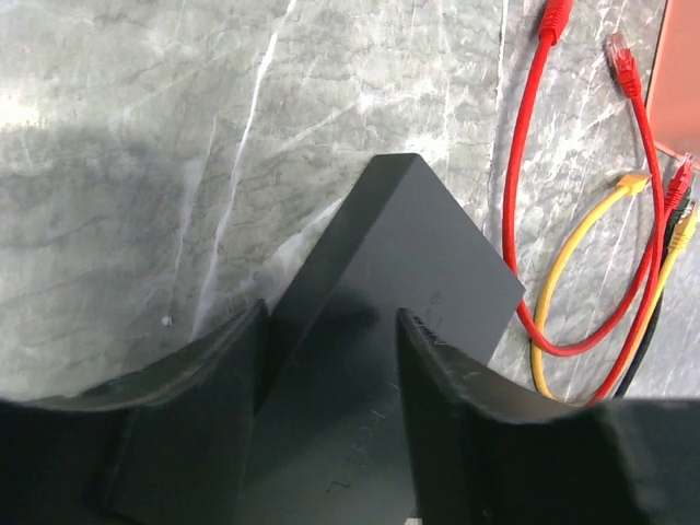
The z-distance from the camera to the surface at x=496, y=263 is 18.7 centimeters.
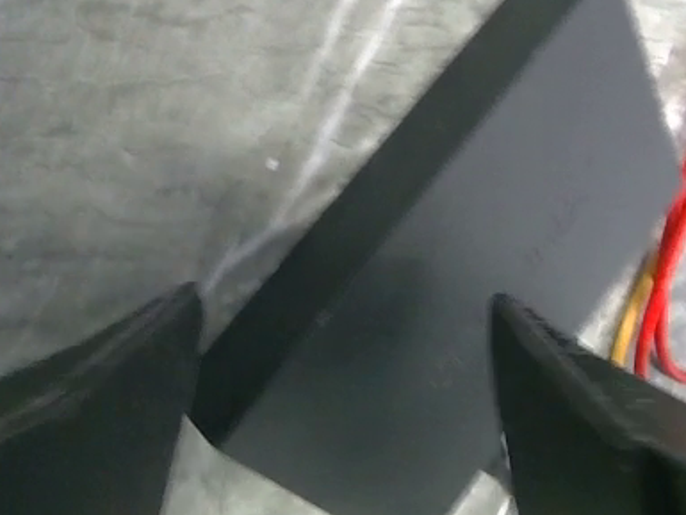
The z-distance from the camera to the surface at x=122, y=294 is 15.6 centimeters.
